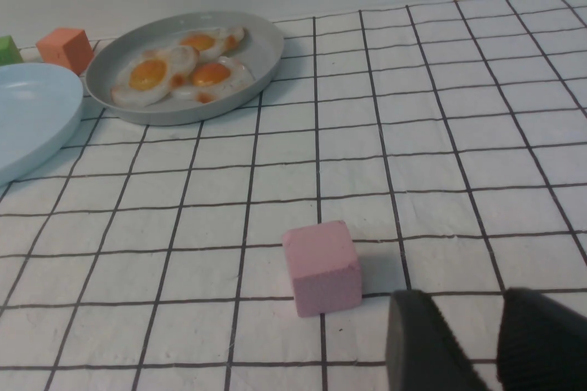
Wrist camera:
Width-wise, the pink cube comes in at 3.4 cm.
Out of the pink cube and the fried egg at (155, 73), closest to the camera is the pink cube.
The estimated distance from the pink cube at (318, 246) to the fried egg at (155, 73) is 28.4 cm.
